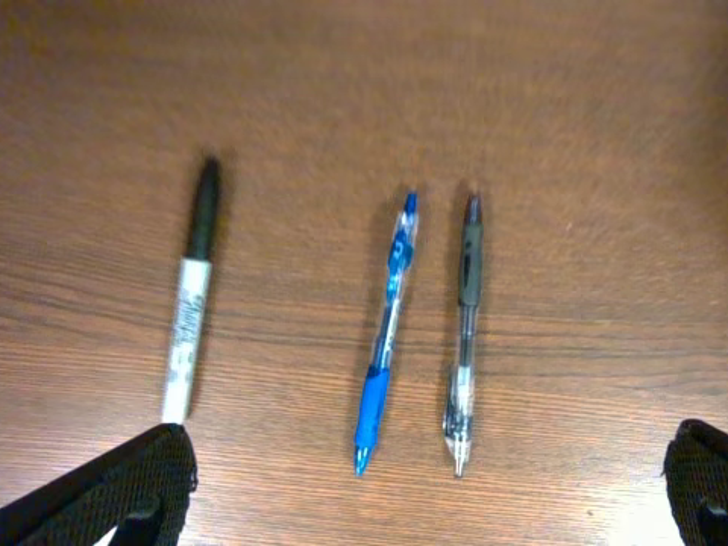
Q1. how far left or right do the fingers have to go to be in line with the blue pen seen at (x=407, y=226)
A1. Left by 0.014 meters.

Q2. Do we move right or left to line up with the grey pen seen at (x=460, y=401)?
A2. Right.

Q3. What's the forward offset of the blue pen seen at (x=407, y=226) from the fingertips along the tool axis?
A3. Approx. 0.154 meters.

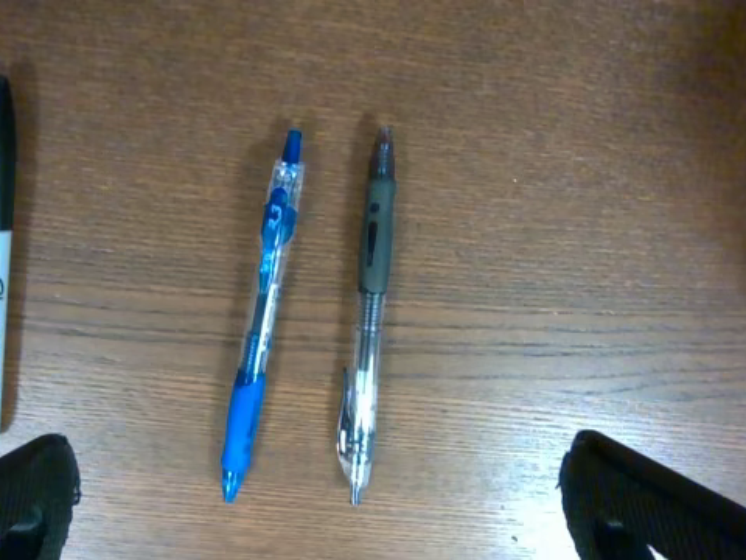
Q4. how far left or right do the fingers have to go to be in line with the grey pen seen at (x=358, y=411)
A4. Right by 0.013 meters.

Q5. Do we move right or left to line up with the blue pen seen at (x=288, y=170)?
A5. Left.

Q6. What's the forward offset of the blue pen seen at (x=288, y=170) from the fingertips along the tool axis?
A6. Approx. 0.099 meters.

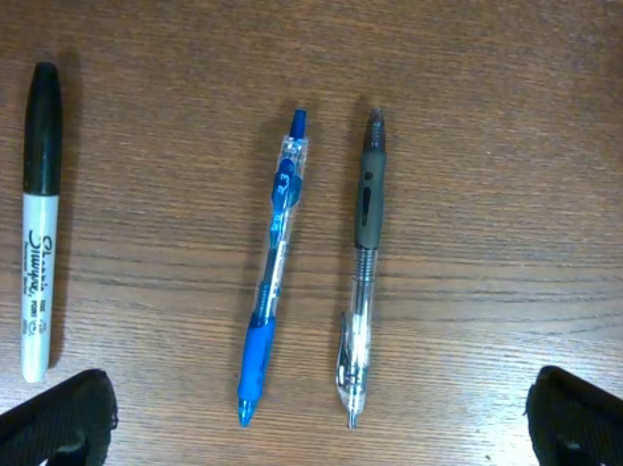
Q7. how far left or right do the fingers have to go to be in line with the black-capped white marker seen at (x=41, y=152)
A7. Left by 0.110 meters.

Q8. Do we move right or left to line up with the blue pen seen at (x=294, y=143)?
A8. Left.

Q9. What's the forward offset of the black-capped white marker seen at (x=41, y=152) from the fingertips along the tool axis?
A9. Approx. 0.093 meters.

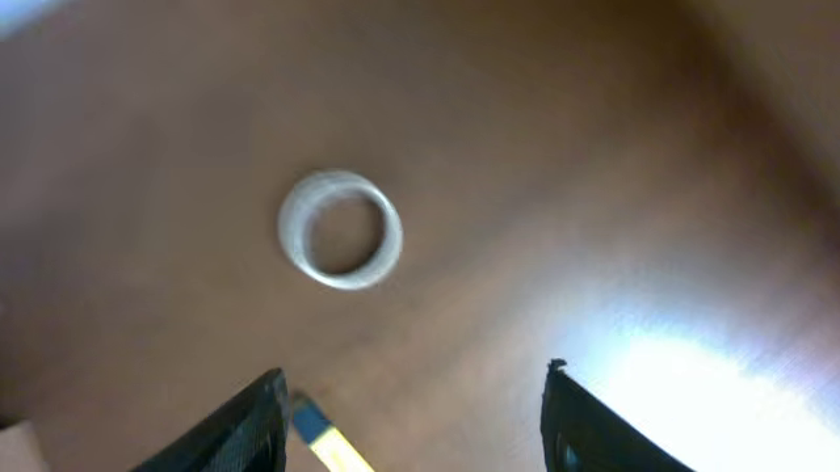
Q10. how far left or right do the fingers have to go to be in line with the yellow highlighter seen at (x=324, y=439)
A10. Left by 0.078 meters.

Q11. Do we move right or left to line up with the white tape roll seen at (x=328, y=185)?
A11. Left.

Q12. What's the forward offset of the white tape roll seen at (x=328, y=185) from the fingertips along the tool axis?
A12. Approx. 0.291 meters.

